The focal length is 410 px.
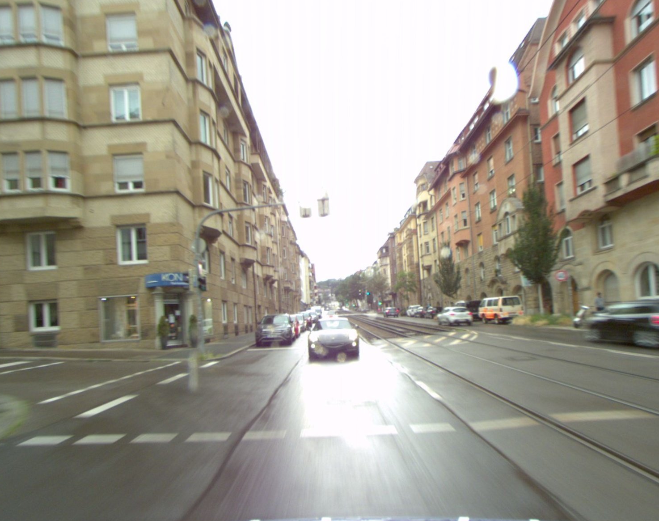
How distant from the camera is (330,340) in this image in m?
14.0

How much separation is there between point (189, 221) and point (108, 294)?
198 inches

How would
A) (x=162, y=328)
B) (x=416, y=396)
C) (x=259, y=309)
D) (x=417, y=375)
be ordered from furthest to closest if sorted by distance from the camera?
(x=259, y=309) > (x=162, y=328) > (x=417, y=375) > (x=416, y=396)

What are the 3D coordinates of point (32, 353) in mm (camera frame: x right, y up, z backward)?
(-12529, -3977, -16693)

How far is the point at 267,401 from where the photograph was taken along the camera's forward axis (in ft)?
24.4

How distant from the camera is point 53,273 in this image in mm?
18265

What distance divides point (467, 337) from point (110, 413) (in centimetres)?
1675

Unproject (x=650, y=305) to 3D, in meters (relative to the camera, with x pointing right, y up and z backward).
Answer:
(17.02, -2.48, -21.61)

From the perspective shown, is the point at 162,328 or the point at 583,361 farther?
the point at 162,328

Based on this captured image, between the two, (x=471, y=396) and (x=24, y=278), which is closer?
(x=471, y=396)

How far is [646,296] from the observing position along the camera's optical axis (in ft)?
72.6

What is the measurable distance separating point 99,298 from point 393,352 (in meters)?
13.2

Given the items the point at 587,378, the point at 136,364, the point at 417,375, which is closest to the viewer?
the point at 587,378

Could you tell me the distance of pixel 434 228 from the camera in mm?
63906

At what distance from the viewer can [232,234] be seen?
2968cm

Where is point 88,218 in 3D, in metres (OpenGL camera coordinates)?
(-10.85, 1.81, -18.65)

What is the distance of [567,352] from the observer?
1238 centimetres

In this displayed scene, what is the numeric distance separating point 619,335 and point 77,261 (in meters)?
21.3

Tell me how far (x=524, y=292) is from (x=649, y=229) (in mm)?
14508

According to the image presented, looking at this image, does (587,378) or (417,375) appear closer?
(587,378)

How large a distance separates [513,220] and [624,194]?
1371cm

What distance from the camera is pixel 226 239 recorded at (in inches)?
1074

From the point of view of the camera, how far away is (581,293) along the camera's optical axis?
87.3 feet
